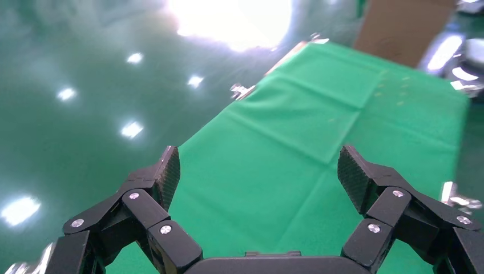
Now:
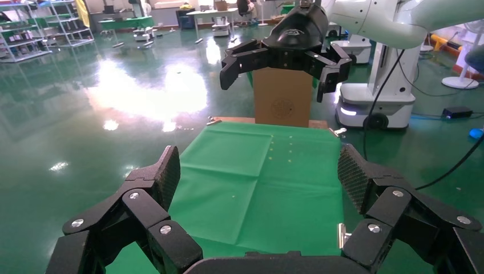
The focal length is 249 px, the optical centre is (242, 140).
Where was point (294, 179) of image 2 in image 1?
[401, 123]
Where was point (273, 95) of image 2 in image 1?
[384, 30]
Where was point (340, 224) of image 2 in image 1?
[449, 182]
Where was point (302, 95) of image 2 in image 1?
[422, 37]
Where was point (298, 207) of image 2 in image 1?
[402, 151]
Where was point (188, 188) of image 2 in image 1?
[285, 98]
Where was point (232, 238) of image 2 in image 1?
[326, 157]
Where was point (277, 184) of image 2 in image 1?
[381, 122]
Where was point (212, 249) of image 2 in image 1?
[306, 162]
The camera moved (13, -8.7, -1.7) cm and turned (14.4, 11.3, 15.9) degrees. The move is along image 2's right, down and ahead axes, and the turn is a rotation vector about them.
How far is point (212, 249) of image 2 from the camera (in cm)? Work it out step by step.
In image 1: (306, 162)
Lens distortion: small
Without the rotation = (306, 162) rotated by (-14.4, -11.3, -15.9) degrees = (270, 213)
Disparity in x = 270 - 212 = 58 px
Pixels from centre = 270 - 242 = 28 px
Depth = (focal length * move right - pixels from centre * move ahead) / disparity = (249 * 13 - 28 * (-1.7)) / 58 = (3237 - (-47.6)) / 58 = 3284.6 / 58 = 56.6 cm
